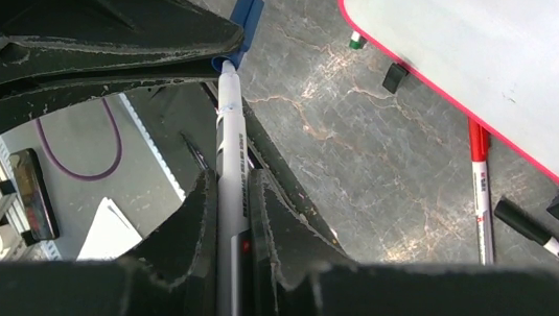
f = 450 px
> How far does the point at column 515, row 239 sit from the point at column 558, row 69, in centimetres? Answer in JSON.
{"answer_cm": 16.6}
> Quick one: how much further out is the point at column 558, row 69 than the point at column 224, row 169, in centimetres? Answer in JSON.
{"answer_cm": 12.4}
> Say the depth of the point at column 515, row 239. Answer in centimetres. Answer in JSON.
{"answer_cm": 37.8}
